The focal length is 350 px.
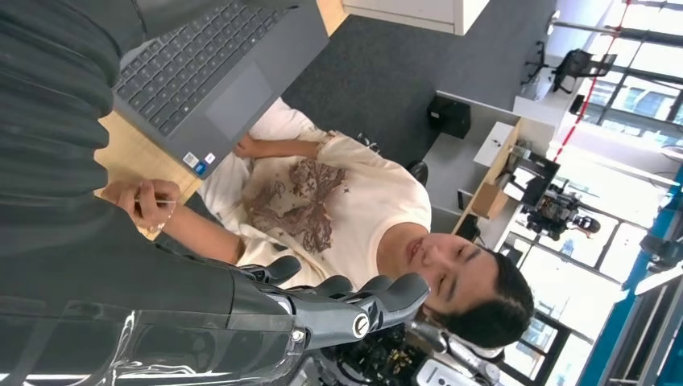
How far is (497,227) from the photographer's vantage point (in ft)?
9.153

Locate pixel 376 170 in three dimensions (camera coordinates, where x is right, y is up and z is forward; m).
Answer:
(0.086, 0.065, 0.832)

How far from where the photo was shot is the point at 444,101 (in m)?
3.016

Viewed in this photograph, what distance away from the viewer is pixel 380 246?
0.733m

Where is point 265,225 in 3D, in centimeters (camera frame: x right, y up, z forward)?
(-18.1, -6.8, 83.7)

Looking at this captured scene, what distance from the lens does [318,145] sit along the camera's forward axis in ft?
3.143

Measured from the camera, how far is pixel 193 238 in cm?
60.7

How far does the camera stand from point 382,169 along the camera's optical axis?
82.9cm

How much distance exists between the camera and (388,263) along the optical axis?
712mm

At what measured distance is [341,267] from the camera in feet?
2.504

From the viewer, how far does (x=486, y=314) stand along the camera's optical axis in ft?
1.887

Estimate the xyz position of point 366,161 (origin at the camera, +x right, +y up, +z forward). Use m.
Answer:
(0.063, 0.090, 0.863)
